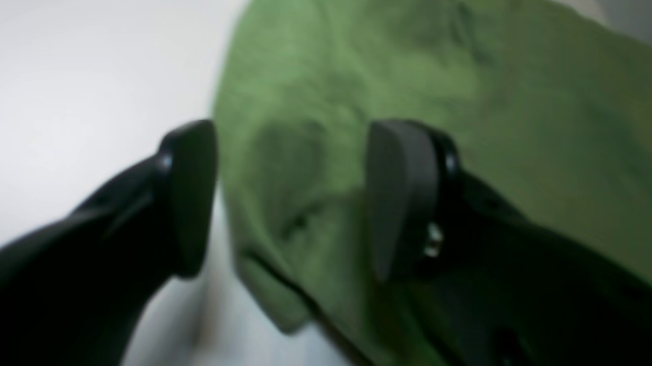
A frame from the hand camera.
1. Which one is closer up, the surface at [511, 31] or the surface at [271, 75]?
the surface at [271, 75]
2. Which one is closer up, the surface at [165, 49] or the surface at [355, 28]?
the surface at [165, 49]
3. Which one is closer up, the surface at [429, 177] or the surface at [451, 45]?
the surface at [429, 177]
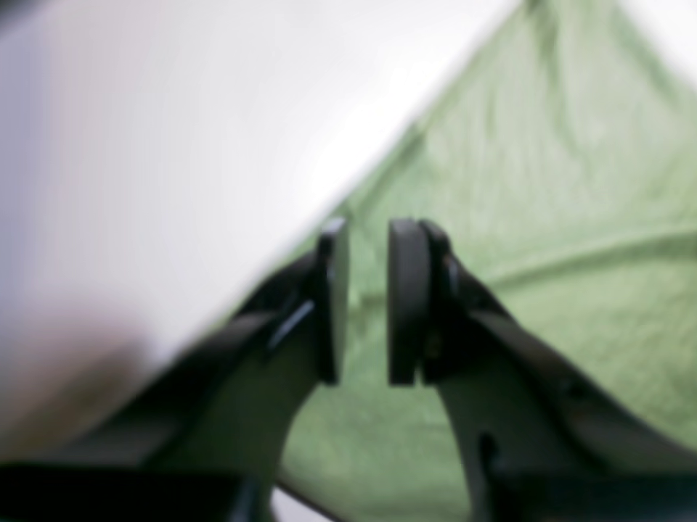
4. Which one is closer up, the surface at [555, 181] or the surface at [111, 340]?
the surface at [111, 340]
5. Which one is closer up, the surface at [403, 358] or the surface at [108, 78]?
the surface at [403, 358]
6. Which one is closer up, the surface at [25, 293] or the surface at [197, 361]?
the surface at [197, 361]
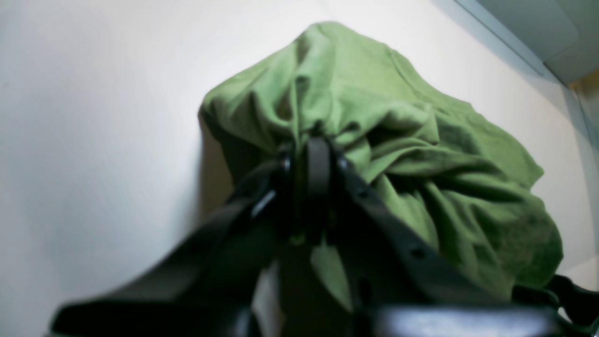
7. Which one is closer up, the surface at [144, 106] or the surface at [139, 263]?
the surface at [139, 263]
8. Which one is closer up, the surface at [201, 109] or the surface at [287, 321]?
the surface at [287, 321]
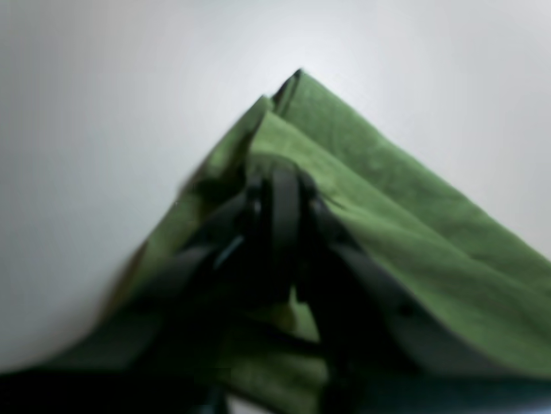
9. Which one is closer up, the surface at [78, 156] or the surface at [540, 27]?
the surface at [78, 156]
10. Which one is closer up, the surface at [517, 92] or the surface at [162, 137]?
the surface at [162, 137]
